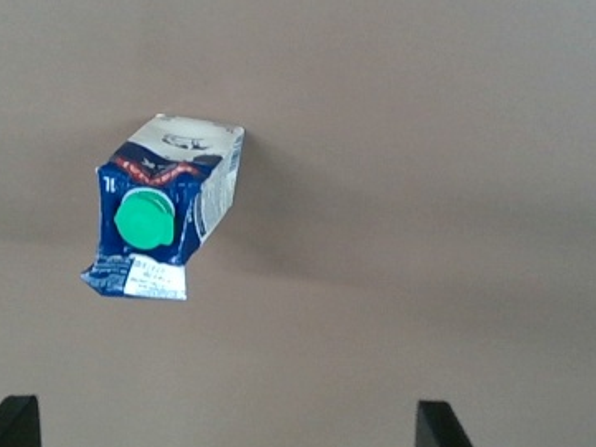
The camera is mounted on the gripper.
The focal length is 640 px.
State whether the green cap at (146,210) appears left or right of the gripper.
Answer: left
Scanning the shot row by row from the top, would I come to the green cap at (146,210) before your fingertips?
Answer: yes
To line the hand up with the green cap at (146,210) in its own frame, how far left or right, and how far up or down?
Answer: 2.3in to the left / 0.9in up
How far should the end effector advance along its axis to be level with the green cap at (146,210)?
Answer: around 7.5in
